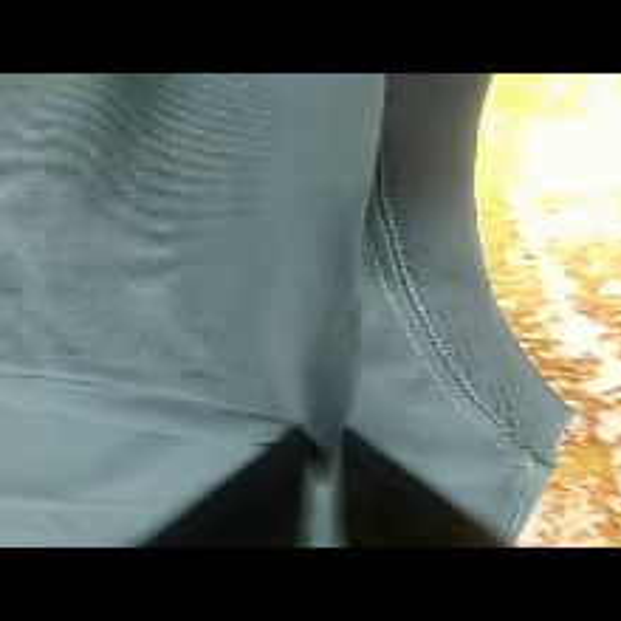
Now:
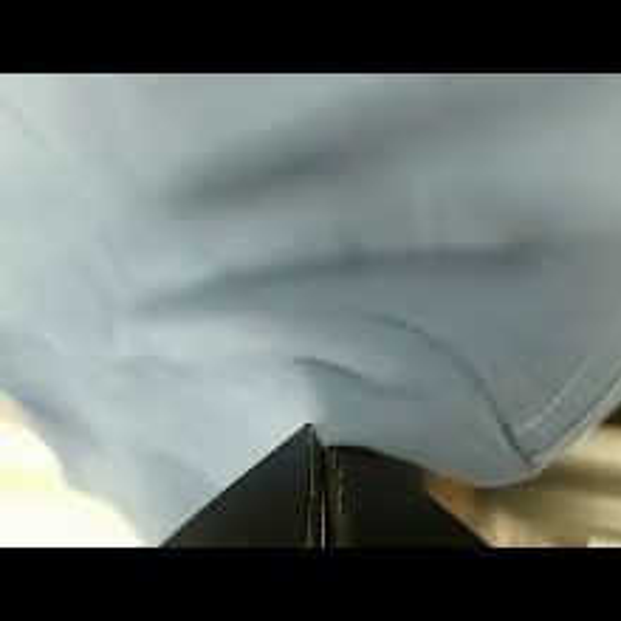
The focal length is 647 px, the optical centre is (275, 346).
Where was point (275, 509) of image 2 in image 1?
on the gripper
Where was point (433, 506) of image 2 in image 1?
on the gripper
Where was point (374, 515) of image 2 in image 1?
on the gripper
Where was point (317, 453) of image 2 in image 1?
on the gripper
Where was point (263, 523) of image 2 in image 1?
on the gripper
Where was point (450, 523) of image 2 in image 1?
on the gripper
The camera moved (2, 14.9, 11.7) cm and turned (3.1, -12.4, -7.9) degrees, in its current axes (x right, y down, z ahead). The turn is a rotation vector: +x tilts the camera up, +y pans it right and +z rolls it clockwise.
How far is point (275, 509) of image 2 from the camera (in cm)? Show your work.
Match in image 1: it moves with the camera, so can't triangulate
Depth: about 11.4 cm
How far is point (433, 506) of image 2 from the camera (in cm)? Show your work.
Match in image 1: it moves with the camera, so can't triangulate
Depth: about 11.6 cm
